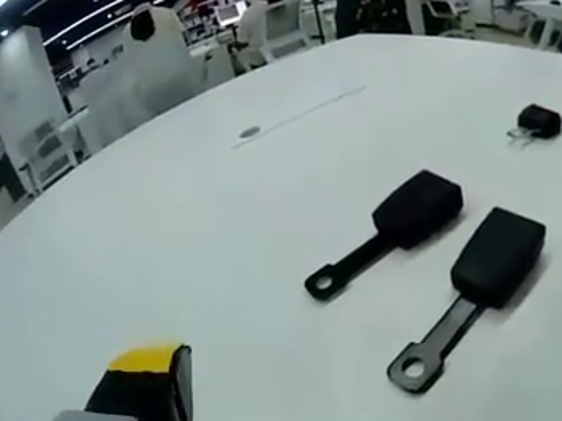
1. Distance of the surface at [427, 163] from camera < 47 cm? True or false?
true
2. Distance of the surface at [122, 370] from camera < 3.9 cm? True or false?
false
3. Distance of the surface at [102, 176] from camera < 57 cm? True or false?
false
